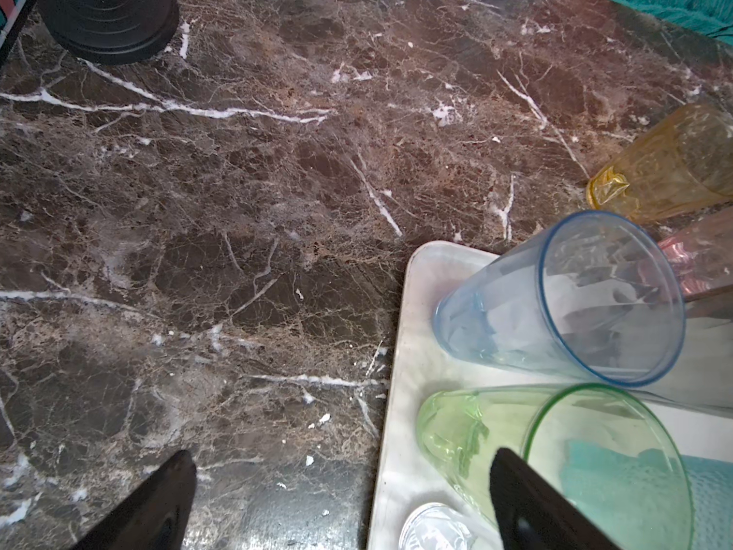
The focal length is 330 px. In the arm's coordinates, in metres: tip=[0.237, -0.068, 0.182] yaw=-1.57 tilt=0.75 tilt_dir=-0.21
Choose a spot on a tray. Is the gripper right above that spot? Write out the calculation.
Tray: at (412, 484)
Where the gripper would land: (298, 409)
Error right in the image ~ 0.090 m
Error up in the image ~ -0.054 m
Image right, in the arm's axes = (cos(yaw), sin(yaw)) = (cos(-1.57), sin(-1.57)) = (0.001, -1.000)
Image up, in the arm's axes = (-sin(yaw), cos(yaw)) = (1.000, 0.001)
Move = error right * image right + error up * image up = 0.090 * (0.001, -1.000) + (-0.054) * (1.000, 0.001) = (-0.054, -0.090) m
Goal = tip + move = (0.237, -0.068) + (-0.054, -0.090) = (0.183, -0.158) m
Distance to move = sqrt((-0.054)**2 + (-0.090)**2) = 0.105 m
Lined up (within 0.02 m)? 0.105 >= 0.02, so no
